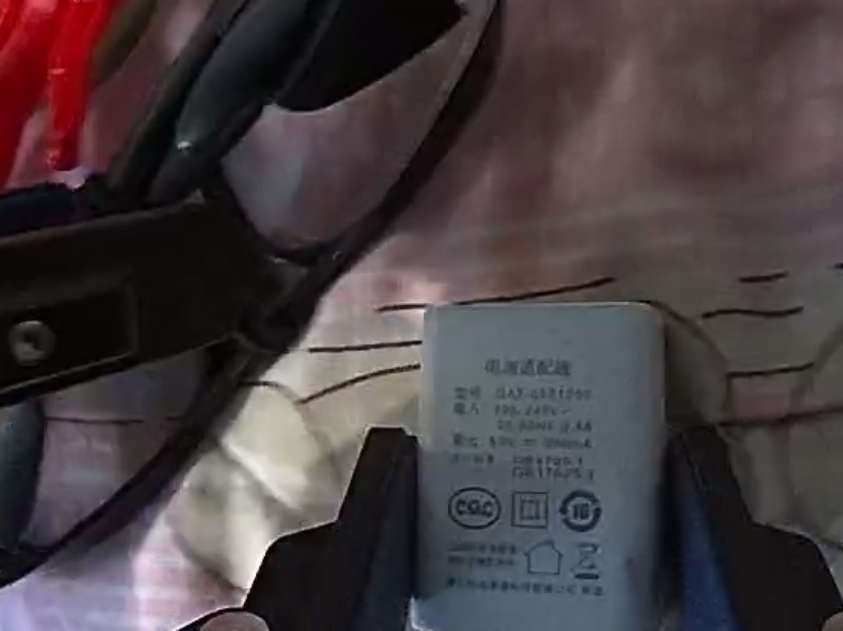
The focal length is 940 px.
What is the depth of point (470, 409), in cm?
11.1
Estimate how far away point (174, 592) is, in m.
0.137
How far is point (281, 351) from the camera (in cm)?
14.3
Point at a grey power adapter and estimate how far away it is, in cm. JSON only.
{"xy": [541, 403], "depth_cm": 10.9}
